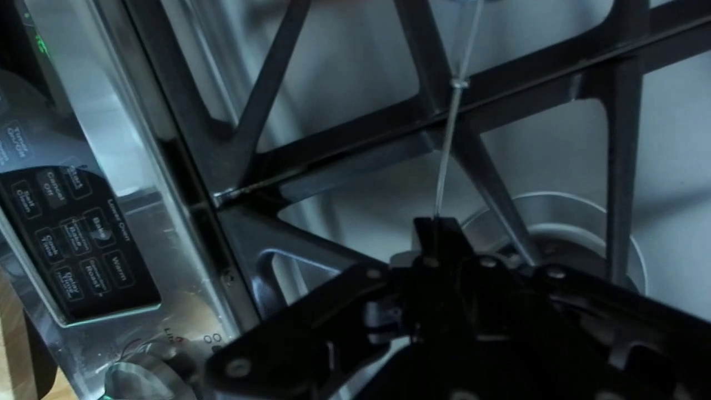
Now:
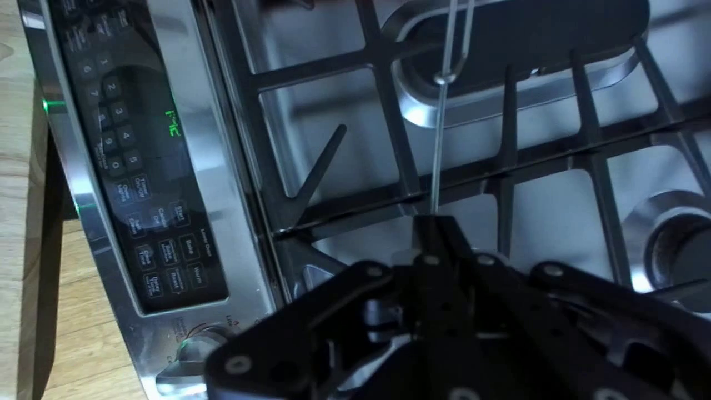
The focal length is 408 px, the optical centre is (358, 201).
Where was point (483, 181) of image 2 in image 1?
[576, 77]
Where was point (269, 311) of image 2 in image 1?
[223, 318]
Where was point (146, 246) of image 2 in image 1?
[47, 229]
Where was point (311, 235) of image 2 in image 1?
[281, 196]
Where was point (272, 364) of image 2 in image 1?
on the gripper
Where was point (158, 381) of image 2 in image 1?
out of view
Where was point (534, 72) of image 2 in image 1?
out of view
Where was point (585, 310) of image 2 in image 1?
on the gripper
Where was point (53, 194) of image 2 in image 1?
hidden
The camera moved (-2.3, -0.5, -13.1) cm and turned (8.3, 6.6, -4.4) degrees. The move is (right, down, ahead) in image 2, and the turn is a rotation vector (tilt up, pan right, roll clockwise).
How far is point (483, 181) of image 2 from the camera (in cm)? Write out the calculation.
Match in image 1: (576, 77)
Lens distortion: small
Corrected for the turn = (576, 77) rotated by (-8.3, -6.6, 4.4) degrees = (519, 158)
Parallax in x = 519 - 483 = 36 px
Pixels from centre = 519 - 358 = 161 px
Depth = (focal length · move right - pixels from centre · move ahead) / parallax = (408 · (-2.3) - 161 · (-13.1)) / 36 = (-938.4 - (-2109.1)) / 36 = 1170.7 / 36 = 32.5 cm
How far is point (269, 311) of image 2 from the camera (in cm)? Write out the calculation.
Match in image 1: (223, 318)
Lens distortion: small
Corrected for the turn = (223, 318) rotated by (-8.3, -6.6, 4.4) degrees = (147, 379)
Parallax in x = 147 - 269 = -122 px
Pixels from centre = 147 - 358 = -211 px
Depth = (focal length · move right - pixels from centre · move ahead) / parallax = (408 · (-2.3) - (-211) · (-13.1)) / (-122) = (-938.4 - 2764.1) / (-122) = -3702.5 / (-122) = 30.3 cm
